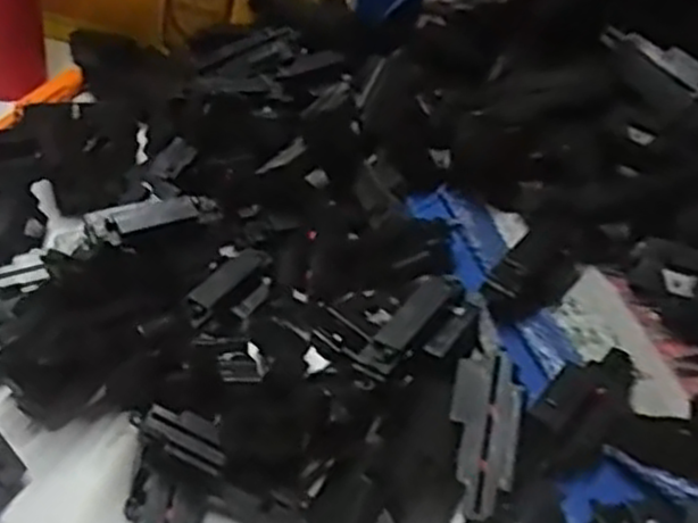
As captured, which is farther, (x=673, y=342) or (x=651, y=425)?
(x=673, y=342)

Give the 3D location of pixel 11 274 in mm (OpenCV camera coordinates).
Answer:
(-234, 9, 544)

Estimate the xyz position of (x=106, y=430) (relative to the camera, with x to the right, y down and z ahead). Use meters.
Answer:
(-0.154, 0.107, 0.510)

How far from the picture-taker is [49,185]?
2.171 ft

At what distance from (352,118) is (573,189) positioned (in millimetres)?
168

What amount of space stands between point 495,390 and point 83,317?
0.242 meters

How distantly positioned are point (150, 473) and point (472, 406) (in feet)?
0.606

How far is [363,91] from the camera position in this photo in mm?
725

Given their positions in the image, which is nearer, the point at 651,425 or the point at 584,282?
the point at 651,425

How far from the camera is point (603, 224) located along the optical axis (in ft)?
2.065

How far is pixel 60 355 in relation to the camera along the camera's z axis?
18.53 inches

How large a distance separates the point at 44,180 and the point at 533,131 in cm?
39.8

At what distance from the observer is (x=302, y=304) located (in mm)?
579

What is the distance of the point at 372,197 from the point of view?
2.113ft

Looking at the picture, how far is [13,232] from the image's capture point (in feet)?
1.885

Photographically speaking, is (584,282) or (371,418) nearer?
(371,418)

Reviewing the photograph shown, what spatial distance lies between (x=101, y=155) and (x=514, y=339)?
1.177 ft

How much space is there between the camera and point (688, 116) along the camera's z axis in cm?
69.6

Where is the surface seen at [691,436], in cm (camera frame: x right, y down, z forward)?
(19.1, 10.0, 52.6)

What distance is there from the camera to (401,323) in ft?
1.685

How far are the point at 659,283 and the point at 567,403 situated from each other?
0.162 m
